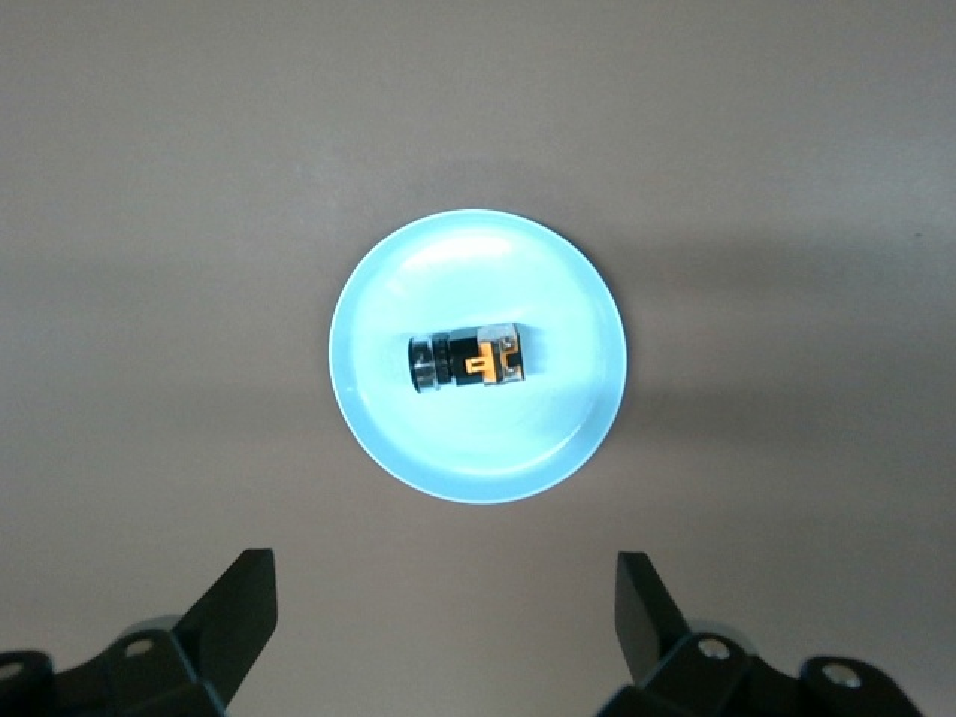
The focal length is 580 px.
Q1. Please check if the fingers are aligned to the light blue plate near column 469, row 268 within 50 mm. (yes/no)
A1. No

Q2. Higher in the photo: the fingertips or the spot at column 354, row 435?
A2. The spot at column 354, row 435

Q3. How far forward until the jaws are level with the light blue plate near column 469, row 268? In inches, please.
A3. Around 7.9 in

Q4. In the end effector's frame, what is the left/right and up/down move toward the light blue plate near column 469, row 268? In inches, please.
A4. Right 0.1 in and up 4.1 in

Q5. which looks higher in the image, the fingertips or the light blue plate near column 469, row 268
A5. The light blue plate near column 469, row 268

